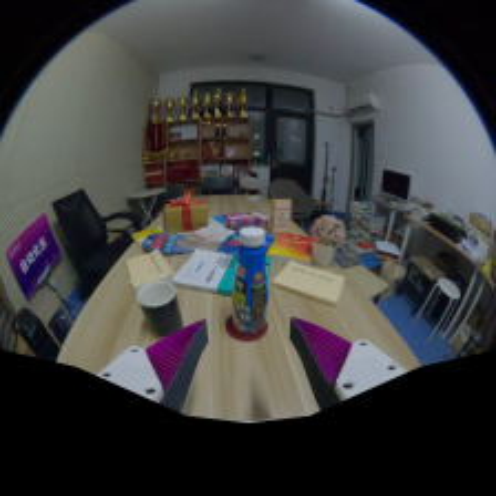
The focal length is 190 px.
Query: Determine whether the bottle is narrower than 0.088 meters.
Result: Yep
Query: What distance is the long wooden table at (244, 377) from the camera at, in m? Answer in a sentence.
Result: The camera depth at the long wooden table is 0.280 meters.
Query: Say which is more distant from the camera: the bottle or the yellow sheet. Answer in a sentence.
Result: Looking at the bottle and the yellow sheet, the one further back is the yellow sheet.
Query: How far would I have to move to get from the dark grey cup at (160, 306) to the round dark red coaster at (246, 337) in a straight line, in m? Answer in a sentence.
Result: The distance separating the dark grey cup and the round dark red coaster is roughly 0.178 meters.
